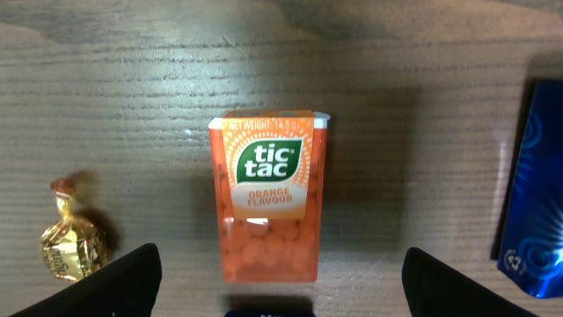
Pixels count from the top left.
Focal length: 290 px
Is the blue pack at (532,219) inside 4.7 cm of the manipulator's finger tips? No
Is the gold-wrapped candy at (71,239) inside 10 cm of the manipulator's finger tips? Yes
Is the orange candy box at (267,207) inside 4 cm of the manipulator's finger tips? Yes
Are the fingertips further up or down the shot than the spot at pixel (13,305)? Up
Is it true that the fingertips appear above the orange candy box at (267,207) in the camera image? No
